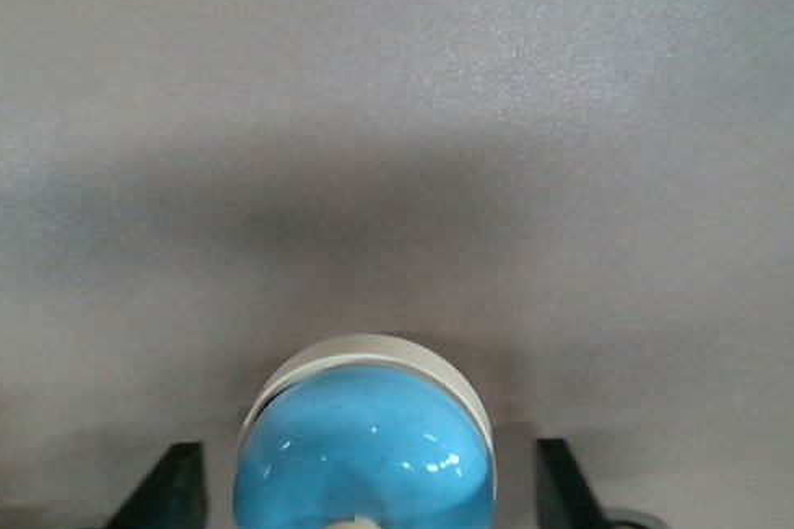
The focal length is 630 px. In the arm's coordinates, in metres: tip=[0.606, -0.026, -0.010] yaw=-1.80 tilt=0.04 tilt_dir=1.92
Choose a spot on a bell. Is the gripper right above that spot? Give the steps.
Bell: pixel (366, 476)
Where the gripper would land: (368, 458)
Gap right in the image ≈ 0.004 m
Gap up in the image ≈ 0.017 m, ignoring height (the point only appears below the landing spot because of the viewpoint)
Image right, in the arm's axes = (cos(yaw), sin(yaw)) = (cos(-1.80), sin(-1.80)) = (-0.227, -0.974)
Image up, in the arm's axes = (-sin(yaw), cos(yaw)) = (0.974, -0.227)
Move = gap right × image right + gap up × image up = 0.004 × (-0.227, -0.974) + 0.017 × (0.974, -0.227) = (0.016, -0.008) m
Target = tip + move = (0.606, -0.026) + (0.016, -0.008) = (0.622, -0.034) m
Distance to move = √(0.016² + (-0.008)²) = 0.018 m
Lined up (within 0.02 m)? 0.018 < 0.02, so yes
